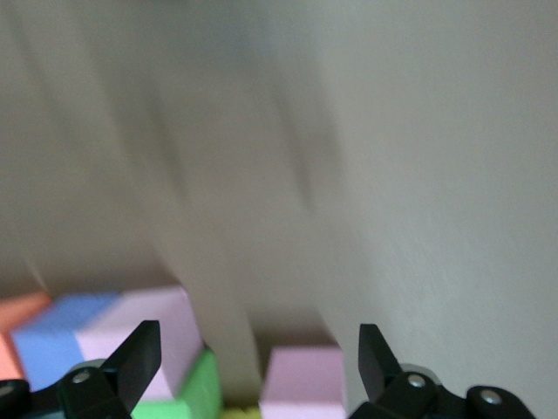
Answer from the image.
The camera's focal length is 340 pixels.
If the image were flipped so that up becomes down, which side of the pink block at (305, 380) would the green cube at (198, 401) be on, right or left?
Answer: left
To switch this shot from landscape to portrait, suppose you rotate it a quarter turn to the left, counterclockwise. Would the pink block at (305, 380) then sit below or above the green cube at (198, 401)?
Answer: above
